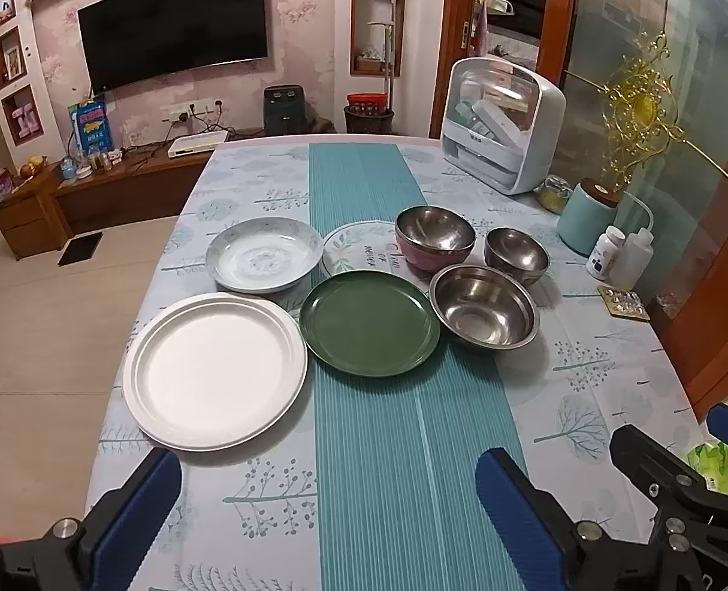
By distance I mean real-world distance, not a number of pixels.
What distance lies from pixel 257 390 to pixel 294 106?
1.803 meters

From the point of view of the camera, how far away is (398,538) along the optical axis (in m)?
0.288

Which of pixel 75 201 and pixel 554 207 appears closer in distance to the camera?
pixel 554 207

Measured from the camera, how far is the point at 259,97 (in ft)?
6.283

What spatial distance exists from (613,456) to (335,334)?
14.26 inches

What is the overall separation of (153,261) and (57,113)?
139.7cm

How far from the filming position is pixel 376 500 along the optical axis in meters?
0.315

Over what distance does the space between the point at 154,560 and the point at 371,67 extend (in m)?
2.235

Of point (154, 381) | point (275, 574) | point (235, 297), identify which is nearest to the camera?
point (275, 574)

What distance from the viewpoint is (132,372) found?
0.373 metres

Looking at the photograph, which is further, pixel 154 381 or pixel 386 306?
pixel 386 306

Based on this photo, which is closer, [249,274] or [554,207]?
[249,274]

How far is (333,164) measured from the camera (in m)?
0.817

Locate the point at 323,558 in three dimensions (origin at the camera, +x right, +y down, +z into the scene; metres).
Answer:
(-0.032, 0.234, 0.268)

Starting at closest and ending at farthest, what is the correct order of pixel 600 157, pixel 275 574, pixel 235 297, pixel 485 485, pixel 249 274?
pixel 485 485 → pixel 275 574 → pixel 235 297 → pixel 249 274 → pixel 600 157

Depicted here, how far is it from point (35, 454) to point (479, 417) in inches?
59.83

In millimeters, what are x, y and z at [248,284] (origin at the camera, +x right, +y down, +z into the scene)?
(-164, -19, 512)

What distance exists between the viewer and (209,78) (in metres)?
1.767

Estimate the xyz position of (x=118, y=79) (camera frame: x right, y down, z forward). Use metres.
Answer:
(-1.379, -1.370, 1.554)

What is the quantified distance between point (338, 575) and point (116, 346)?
1.435 m

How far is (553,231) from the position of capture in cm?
70.8

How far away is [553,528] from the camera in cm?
6.8

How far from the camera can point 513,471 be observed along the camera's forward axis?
3.71 inches
